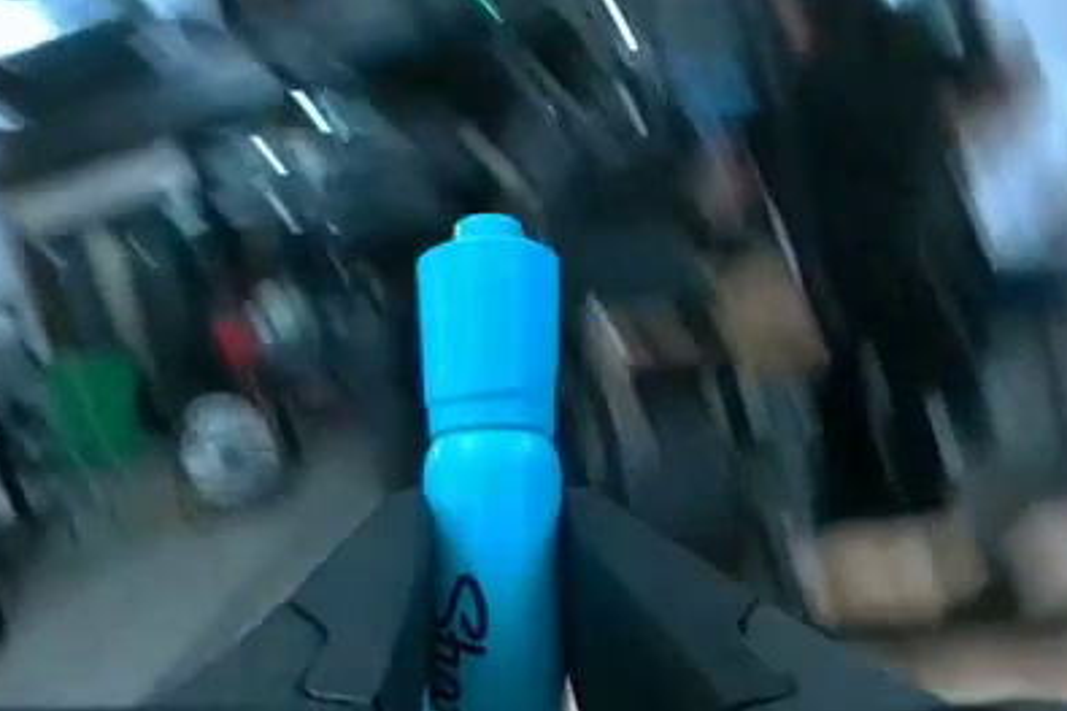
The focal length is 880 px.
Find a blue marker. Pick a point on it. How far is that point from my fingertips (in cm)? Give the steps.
Where the fingertips would meet: pixel (500, 537), depth ≈ 11.0 cm
Blue marker: pixel (479, 512), depth ≈ 9.5 cm
Ahead = object depth - fingertip depth = 9.5 - 11.0 = -1.5 cm
Right of the fingertips ≈ -0.4 cm
Down from the fingertips ≈ -0.5 cm
Total distance = √(ahead² + right² + down²) = √((-1.5)² + (-0.4)² + (-0.5)²) = 1.6 cm
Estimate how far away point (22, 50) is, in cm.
435.6
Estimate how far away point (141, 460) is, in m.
4.689
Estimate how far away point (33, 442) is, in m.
4.567
